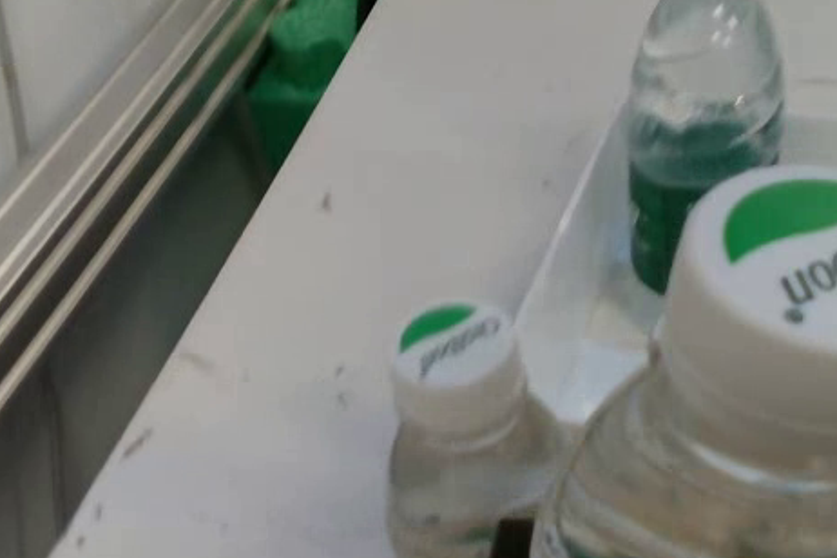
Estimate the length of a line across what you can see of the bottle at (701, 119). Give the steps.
Real size ≈ 5.8 cm
Endpoints: (627, 119), (781, 119)
Size in pixels = 781 - 627 = 154 px
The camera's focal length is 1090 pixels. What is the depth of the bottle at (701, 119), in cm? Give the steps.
Depth = focal length · real size / size in pixels = 1090 · 5.8 / 154 = 41.1 cm
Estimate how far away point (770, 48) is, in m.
0.41
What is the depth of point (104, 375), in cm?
85.6
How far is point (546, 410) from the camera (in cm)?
28.4
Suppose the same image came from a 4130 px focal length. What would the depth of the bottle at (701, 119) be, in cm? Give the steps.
Depth = focal length · real size / size in pixels = 4130 · 5.8 / 154 = 155.5 cm
